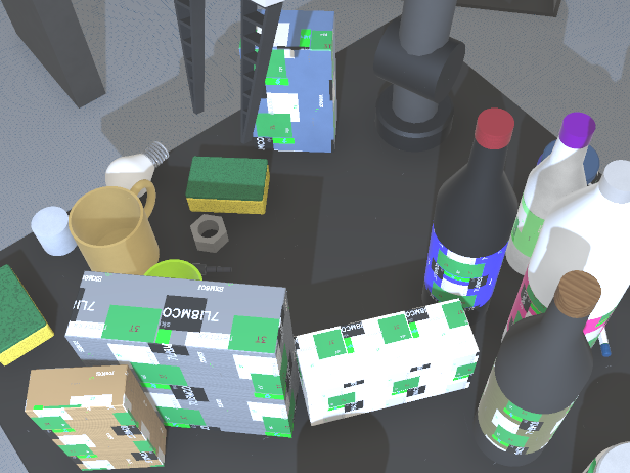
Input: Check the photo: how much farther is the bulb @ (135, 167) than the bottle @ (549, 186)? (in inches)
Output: The bulb @ (135, 167) sits 6.8 inches further back.
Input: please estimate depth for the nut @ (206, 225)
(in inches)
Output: Estimated at 37.9 inches.
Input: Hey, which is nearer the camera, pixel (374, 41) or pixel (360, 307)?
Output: Pixel (360, 307) is closer to the camera.
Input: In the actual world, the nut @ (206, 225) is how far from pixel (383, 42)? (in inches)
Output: Just about 11.7 inches.
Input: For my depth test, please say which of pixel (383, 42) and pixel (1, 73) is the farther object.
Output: Pixel (1, 73).
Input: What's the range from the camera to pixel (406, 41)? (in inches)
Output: 35.9 inches.
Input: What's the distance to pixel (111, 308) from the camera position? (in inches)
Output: The camera is 26.9 inches from pixel (111, 308).
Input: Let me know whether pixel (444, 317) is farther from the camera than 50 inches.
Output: No
